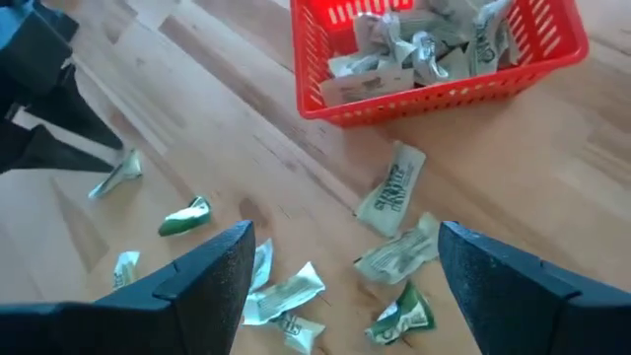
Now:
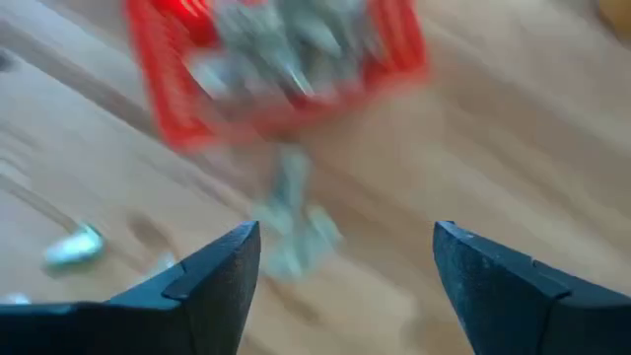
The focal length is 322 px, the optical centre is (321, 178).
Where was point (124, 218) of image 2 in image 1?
[235, 195]
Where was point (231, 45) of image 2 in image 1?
[365, 43]
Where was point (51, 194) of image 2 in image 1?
[182, 167]
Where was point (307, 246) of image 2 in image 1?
[410, 250]
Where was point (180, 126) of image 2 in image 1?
[311, 97]
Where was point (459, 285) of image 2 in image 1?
on the gripper
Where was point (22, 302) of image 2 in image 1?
[134, 259]
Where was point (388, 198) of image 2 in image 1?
[515, 210]
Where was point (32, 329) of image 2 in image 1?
on the gripper
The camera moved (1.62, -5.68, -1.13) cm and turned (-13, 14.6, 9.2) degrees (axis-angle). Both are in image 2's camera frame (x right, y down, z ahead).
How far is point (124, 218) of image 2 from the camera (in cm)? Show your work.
Match in image 1: (235, 195)
Lens distortion: small
With the camera's turn undone = (235, 195) rotated by (13, -14.6, -9.2) degrees = (135, 142)
Shift in y = 142 - 218 = -76 px
Pixels from centre = 142 - 178 = -36 px
Depth = (focal length · move down - pixels from centre · move ahead) / shift = (322 · (-5.68) - (-36) · (-1.13)) / (-76) = (-1828.96 - 40.68) / (-76) = -1869.64 / (-76) = 24.6 cm
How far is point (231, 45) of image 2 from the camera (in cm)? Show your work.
Match in image 1: (365, 43)
Lens distortion: small
With the camera's turn undone = (365, 43) rotated by (13, -14.6, -9.2) degrees = (251, -54)
Shift in y = -54 - 45 = -99 px
Pixels from centre = -54 - 178 = -232 px
Depth = (focal length · move down - pixels from centre · move ahead) / shift = (322 · (-5.68) - (-232) · (-1.13)) / (-99) = (-1828.96 - 262.16) / (-99) = -2091.12 / (-99) = 21.1 cm
